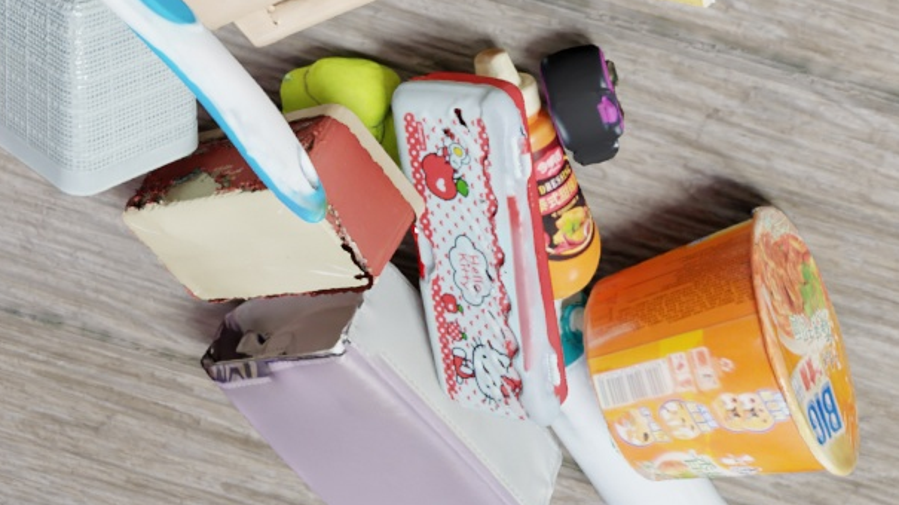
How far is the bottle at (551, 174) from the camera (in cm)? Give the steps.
Edge pixels: (501, 48), (585, 288)
Real size ~ 14.4 cm
Size in the image = sqrt((585 - 501)**2 + (288 - 48)**2) = 254 px
Focal length ~ 1360 px
Distance from the camera = focal length * real size / size in the image = 1360 * 14.4 / 254 = 77.1 cm
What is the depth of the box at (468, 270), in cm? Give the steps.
Edge pixels: (453, 73), (506, 415)
Real size ~ 18.9 cm
Size in the image = sqrt((506 - 453)**2 + (415 - 73)**2) = 346 px
Distance from the camera = focal length * real size / size in the image = 1360 * 18.9 / 346 = 74.3 cm
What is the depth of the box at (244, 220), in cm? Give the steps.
Edge pixels: (148, 249), (402, 172)
Real size ~ 14.7 cm
Size in the image = sqrt((402 - 148)**2 + (249 - 172)**2) = 265 px
Distance from the camera = focal length * real size / size in the image = 1360 * 14.7 / 265 = 75.4 cm
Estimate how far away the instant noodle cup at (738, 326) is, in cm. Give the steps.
Edge pixels: (585, 345), (844, 345)
Real size ~ 14.7 cm
Size in the image = 844 - 585 = 259 px
Distance from the camera = focal length * real size / size in the image = 1360 * 14.7 / 259 = 77.2 cm
